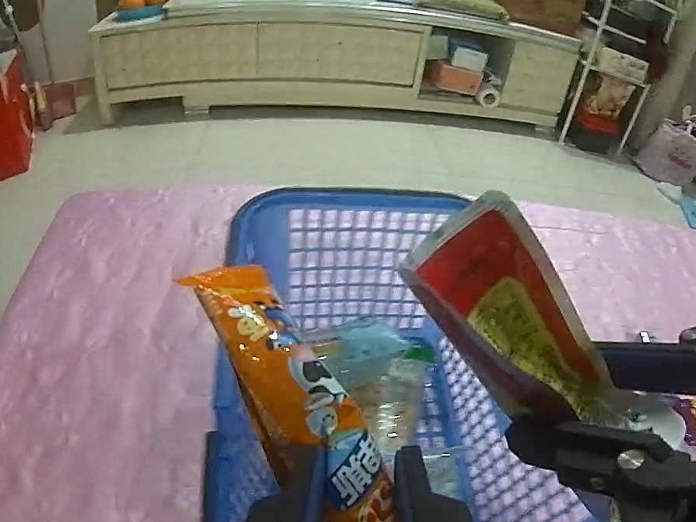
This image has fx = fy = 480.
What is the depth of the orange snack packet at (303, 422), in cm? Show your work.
Actual size ≈ 2.7 cm
Opposite edges: (261, 444), (352, 399)
Apparent size = √((352 − 261)² + (444 − 399)²) = 102 px
Depth = focal length × actual size / apparent size = 480 × 2.7 / 102 = 12.7 cm
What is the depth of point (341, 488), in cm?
11.1
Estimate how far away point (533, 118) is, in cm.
157.8
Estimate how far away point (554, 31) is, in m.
1.342
